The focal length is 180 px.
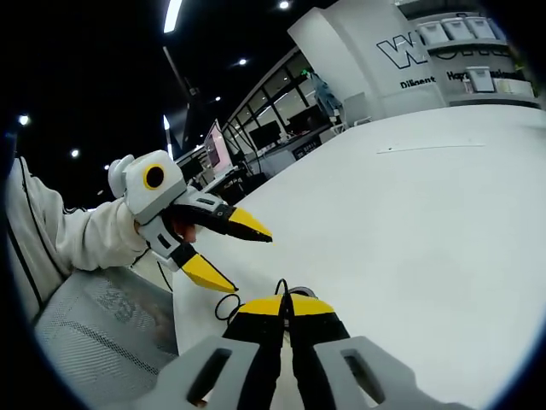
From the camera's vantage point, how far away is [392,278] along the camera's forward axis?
130 mm

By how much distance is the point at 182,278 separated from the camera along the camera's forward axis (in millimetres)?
343

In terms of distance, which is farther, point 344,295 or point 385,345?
point 344,295

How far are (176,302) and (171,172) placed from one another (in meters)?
0.25

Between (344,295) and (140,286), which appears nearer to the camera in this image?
(344,295)

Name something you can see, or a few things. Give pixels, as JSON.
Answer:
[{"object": "ring", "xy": [279, 288]}]

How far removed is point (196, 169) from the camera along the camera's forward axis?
3525mm

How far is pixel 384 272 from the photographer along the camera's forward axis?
0.14 meters

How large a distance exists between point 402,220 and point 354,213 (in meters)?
0.08

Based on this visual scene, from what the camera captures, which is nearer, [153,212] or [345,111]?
[153,212]

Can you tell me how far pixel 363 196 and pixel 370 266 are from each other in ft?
0.47

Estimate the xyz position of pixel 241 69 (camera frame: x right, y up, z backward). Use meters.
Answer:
(-0.865, 2.919, -2.858)

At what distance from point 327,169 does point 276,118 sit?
13.974 ft

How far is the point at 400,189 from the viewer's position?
23.1cm

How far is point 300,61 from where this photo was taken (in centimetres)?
270.4

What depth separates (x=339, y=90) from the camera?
6.592 feet

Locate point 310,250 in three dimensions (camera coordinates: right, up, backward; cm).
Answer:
(3.7, -5.3, -22.8)

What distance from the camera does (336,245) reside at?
21.1 cm
